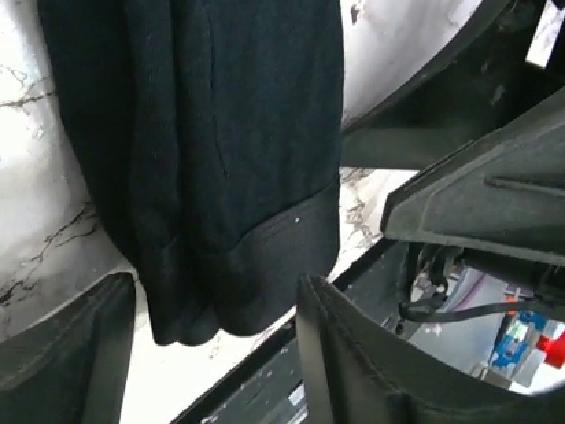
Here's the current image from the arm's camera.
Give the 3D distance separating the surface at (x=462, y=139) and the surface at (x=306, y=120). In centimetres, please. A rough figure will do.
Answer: 11cm
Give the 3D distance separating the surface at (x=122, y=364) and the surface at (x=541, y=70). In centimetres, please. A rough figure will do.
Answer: 20cm
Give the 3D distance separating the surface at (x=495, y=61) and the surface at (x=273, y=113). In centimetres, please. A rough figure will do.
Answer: 12cm
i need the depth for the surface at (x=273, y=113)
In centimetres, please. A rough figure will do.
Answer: 15cm
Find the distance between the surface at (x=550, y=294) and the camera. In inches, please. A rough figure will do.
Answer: 15in
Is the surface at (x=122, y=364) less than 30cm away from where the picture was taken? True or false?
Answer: True
